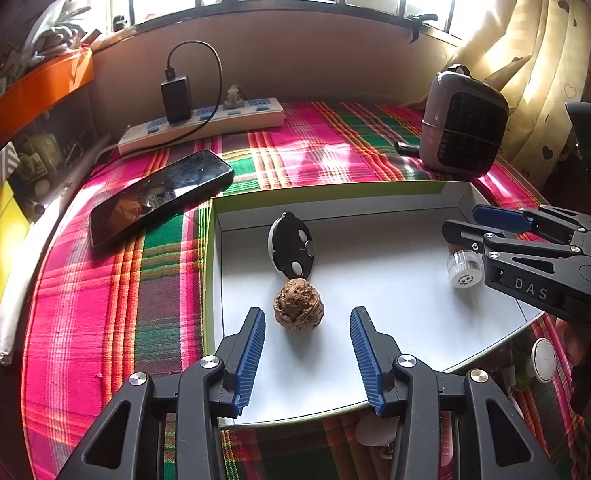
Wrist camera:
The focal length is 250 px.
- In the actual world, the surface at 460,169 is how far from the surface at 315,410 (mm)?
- 309 mm
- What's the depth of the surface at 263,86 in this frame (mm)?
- 429 mm
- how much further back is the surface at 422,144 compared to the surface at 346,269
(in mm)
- 91 mm
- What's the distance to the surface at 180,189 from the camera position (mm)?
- 221 mm
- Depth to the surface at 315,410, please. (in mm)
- 112 mm
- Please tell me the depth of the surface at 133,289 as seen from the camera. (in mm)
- 160 mm
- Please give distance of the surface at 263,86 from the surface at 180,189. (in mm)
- 335 mm
